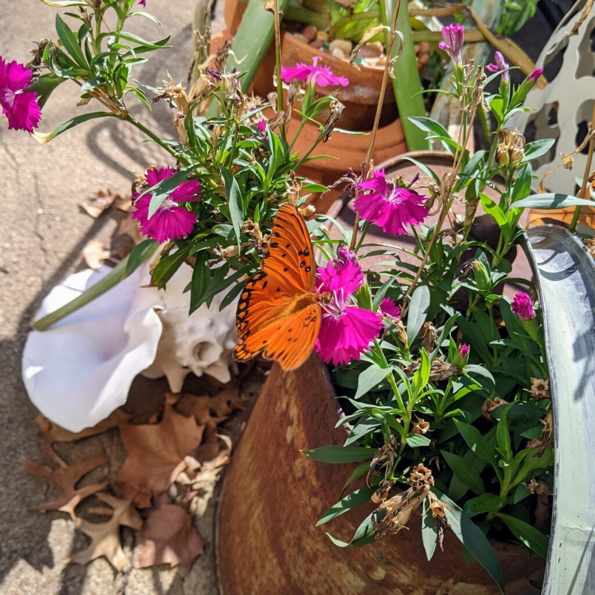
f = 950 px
[request] how wide would u say the pink flower cluster seen at x=343, y=313 is
[reply] 2.9cm
[request] The dried oak leaf seen at x=156, y=454 — how wide is it in reality?
[reply] 6.5cm
[request] What's your best estimate of how long the pink flower cluster seen at x=343, y=313 is?
[reply] 4.8cm
[request] Depth reading at the seashell seen at x=91, y=349?
[reply] 62.7cm
[request] I need the actual distance from the seashell seen at x=91, y=349 to the pink flower cluster seen at x=343, y=313, not the on-screen one.
[reply] 28.0cm
